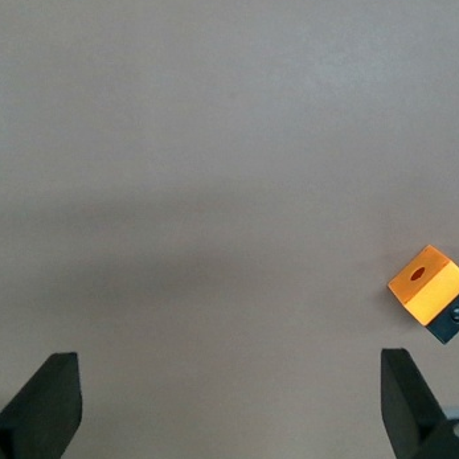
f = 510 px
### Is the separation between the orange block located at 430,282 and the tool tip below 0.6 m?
yes

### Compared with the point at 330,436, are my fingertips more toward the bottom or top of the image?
top

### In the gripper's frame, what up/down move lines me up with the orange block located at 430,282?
0.103 m down

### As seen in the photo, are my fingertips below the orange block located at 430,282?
yes

